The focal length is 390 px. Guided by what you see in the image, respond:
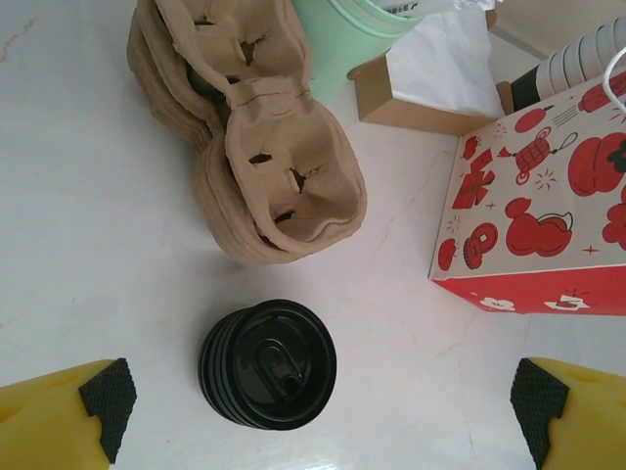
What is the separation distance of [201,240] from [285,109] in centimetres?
13.8

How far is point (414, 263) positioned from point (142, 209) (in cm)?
29.3

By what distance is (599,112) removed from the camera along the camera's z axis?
1.124 ft

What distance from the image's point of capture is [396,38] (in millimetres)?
297

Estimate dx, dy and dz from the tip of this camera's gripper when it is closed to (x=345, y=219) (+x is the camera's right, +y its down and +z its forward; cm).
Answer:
(2.1, -4.5, 17.9)

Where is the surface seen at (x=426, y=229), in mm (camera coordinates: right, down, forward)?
(136, -6, 463)

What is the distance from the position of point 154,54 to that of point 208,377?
8.85 inches

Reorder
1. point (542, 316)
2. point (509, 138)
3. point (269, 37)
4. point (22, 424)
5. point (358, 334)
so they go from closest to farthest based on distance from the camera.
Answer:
point (22, 424) < point (269, 37) < point (358, 334) < point (509, 138) < point (542, 316)

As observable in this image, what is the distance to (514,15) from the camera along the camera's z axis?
2.013 feet

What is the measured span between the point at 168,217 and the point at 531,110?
1.314 feet

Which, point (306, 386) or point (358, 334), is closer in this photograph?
point (306, 386)

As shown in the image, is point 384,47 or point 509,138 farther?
point 509,138

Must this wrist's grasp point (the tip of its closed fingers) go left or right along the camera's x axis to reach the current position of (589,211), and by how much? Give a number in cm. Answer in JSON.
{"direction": "right", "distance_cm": 22.1}

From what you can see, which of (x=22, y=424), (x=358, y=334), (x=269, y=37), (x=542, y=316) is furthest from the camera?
(x=542, y=316)

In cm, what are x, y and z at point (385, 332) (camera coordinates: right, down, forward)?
(7.7, 10.4, 40.9)

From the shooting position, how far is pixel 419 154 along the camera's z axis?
478 mm

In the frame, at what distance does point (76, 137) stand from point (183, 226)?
0.105 m

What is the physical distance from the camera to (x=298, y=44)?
28.2 centimetres

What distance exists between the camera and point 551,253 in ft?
1.049

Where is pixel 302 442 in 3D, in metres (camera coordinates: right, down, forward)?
(-0.010, 0.187, 0.344)

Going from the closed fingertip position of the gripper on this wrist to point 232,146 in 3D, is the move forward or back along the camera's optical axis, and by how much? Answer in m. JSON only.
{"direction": "forward", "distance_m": 0.132}

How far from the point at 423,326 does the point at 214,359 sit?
0.835 feet

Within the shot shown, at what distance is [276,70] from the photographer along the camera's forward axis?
29.3 cm

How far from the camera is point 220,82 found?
0.231 meters

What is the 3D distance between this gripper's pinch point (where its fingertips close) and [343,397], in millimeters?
305

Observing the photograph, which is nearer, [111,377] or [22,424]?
[22,424]

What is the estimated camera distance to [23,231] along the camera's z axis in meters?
0.271
